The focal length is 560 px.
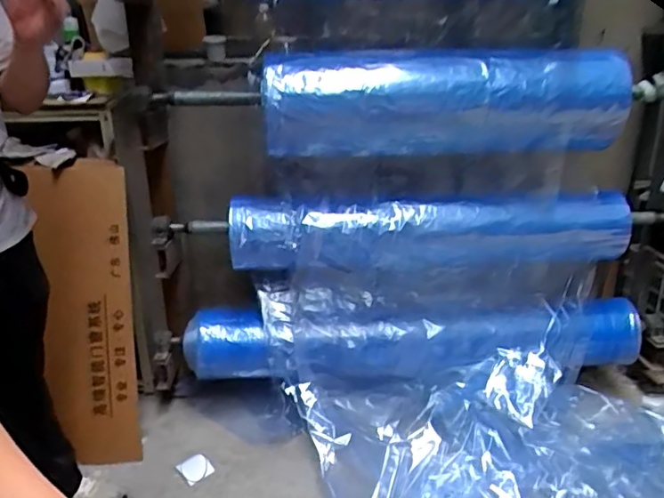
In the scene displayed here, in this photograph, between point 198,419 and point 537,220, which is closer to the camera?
point 537,220

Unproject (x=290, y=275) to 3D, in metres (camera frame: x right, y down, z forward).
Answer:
(-0.129, 0.082, 1.729)

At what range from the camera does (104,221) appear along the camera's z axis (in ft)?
5.250

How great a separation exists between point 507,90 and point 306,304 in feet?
2.954

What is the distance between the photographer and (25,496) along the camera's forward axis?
0.325 metres

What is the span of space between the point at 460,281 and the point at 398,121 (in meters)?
0.558

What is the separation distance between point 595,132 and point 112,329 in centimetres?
151.1

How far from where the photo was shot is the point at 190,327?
5.896 feet

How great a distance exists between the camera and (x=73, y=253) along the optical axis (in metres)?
1.588

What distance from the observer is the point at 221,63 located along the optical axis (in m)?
1.973

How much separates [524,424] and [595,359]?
1.519 feet

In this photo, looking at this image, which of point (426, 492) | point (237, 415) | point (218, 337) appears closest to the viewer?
point (426, 492)

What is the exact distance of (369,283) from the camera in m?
1.737

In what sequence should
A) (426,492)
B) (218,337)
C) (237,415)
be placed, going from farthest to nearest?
(237,415) > (218,337) > (426,492)

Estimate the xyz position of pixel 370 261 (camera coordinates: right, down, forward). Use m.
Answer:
(0.115, 0.038, 1.656)

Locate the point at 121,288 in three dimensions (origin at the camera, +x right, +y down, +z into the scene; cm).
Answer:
(-61.4, 11.6, 162.3)

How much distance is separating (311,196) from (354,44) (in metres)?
0.435

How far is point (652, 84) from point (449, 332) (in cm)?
99.3

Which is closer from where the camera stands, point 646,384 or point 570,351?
point 570,351

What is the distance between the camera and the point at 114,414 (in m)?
1.667

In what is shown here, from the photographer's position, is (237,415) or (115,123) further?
(237,415)

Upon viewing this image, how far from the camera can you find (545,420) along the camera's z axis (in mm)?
1726

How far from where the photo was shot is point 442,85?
1520mm
